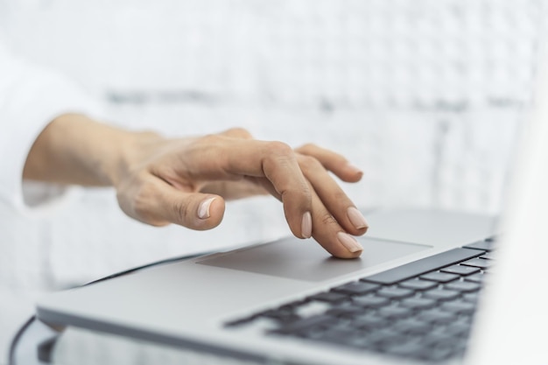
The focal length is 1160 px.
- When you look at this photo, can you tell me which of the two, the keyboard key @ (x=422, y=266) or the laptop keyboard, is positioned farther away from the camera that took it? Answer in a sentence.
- Seen from the camera, of the keyboard key @ (x=422, y=266) and the laptop keyboard the further one is the keyboard key.
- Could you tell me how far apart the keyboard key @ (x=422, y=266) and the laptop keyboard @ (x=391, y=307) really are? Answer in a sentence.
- The vector from the keyboard key @ (x=422, y=266) to the laptop keyboard @ (x=391, y=307) has a length of 8.5 centimetres.
